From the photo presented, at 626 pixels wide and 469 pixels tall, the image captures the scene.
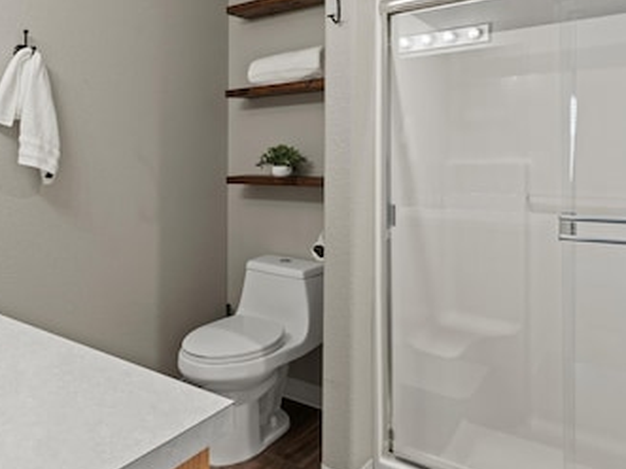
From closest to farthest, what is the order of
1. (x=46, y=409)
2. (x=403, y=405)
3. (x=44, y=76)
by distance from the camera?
1. (x=46, y=409)
2. (x=44, y=76)
3. (x=403, y=405)

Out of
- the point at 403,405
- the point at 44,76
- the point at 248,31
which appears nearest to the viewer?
the point at 44,76

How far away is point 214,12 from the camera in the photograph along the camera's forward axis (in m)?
2.60

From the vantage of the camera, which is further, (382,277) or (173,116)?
(173,116)

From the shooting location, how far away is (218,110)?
8.80ft

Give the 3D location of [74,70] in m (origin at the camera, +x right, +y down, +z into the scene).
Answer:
(-0.93, -0.63, 1.93)

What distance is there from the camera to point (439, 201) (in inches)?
77.7

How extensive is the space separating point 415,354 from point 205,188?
1.26 metres

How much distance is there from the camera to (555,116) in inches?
70.7

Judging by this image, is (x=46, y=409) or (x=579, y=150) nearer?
(x=46, y=409)

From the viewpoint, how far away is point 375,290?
2.01 meters

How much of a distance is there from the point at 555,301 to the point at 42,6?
2054 millimetres

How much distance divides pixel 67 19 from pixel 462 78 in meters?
1.48

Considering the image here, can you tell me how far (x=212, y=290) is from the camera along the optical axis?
9.01 feet

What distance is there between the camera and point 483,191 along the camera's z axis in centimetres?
192

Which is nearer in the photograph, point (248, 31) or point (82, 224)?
point (82, 224)

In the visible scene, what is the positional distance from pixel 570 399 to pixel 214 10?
87.6 inches

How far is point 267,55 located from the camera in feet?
8.55

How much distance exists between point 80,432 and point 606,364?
171cm

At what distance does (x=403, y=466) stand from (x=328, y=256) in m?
0.79

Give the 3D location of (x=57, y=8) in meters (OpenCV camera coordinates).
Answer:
(-0.96, -0.85, 1.83)

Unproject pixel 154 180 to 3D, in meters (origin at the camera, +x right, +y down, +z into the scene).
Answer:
(-0.73, -0.25, 2.35)

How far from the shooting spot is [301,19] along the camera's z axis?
2.49 meters
